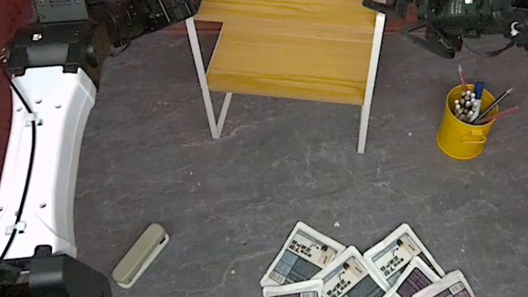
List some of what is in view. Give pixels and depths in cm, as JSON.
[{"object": "beige eraser block", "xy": [145, 252], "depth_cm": 87.2}]
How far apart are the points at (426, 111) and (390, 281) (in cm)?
36.9
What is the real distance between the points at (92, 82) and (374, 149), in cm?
60.8
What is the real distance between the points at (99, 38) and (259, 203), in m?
0.495
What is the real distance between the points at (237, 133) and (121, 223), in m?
0.266
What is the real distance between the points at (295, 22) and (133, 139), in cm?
47.0
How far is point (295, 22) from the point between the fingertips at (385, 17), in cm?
13.9
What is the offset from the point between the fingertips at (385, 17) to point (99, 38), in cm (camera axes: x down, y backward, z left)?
4.4, 17.7, 31.9
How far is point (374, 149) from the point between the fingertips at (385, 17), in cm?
37.0
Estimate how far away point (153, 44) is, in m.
1.214
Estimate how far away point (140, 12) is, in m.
0.663
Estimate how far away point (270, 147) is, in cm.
104.4
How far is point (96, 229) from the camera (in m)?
0.936
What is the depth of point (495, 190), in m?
0.989
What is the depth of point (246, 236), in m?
0.927
